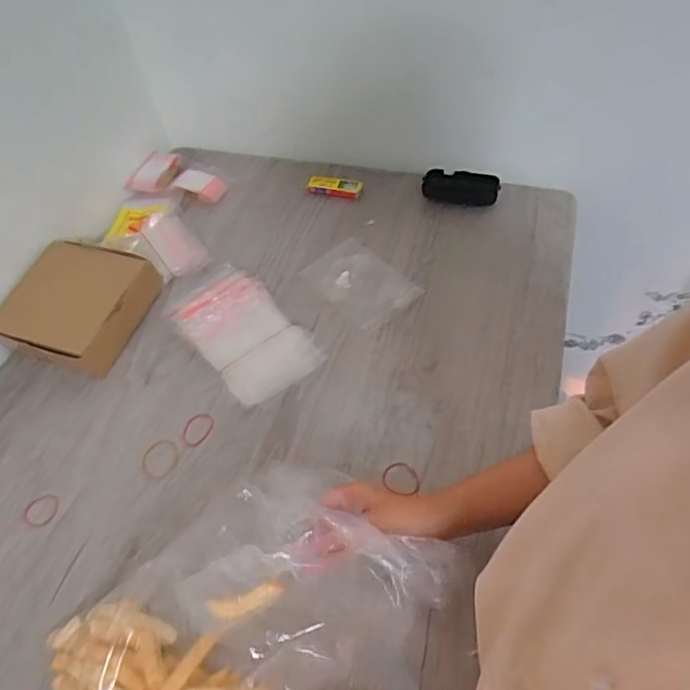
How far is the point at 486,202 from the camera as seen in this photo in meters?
0.786

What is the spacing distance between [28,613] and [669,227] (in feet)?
3.331

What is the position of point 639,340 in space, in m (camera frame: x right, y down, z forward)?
(0.203, -0.003, 0.366)

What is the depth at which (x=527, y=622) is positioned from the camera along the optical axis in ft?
0.990

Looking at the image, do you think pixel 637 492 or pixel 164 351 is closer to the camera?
pixel 637 492

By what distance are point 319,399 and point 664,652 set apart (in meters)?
0.434

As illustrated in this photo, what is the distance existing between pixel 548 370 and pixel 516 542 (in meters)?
0.336

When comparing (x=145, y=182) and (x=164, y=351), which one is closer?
(x=164, y=351)

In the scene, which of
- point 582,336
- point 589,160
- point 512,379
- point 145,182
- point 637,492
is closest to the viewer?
point 637,492

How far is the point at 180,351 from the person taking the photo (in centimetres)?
66.3

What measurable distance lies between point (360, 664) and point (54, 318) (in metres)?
0.552

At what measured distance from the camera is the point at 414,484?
1.808 ft

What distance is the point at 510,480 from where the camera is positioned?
0.429 meters

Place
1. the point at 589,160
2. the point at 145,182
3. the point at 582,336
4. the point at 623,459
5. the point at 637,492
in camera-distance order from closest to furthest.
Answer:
1. the point at 637,492
2. the point at 623,459
3. the point at 589,160
4. the point at 145,182
5. the point at 582,336

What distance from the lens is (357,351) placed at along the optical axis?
64.5 centimetres

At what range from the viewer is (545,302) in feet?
2.298

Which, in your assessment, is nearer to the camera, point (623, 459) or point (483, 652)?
point (623, 459)

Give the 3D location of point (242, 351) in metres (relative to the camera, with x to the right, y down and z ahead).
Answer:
(-0.127, 0.008, 0.658)

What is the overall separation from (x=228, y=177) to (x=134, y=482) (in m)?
0.525

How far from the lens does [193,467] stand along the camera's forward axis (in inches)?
23.35

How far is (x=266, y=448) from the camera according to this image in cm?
58.5

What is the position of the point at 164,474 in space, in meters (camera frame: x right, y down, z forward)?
(-0.200, 0.142, 0.586)

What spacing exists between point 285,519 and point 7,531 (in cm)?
32.8
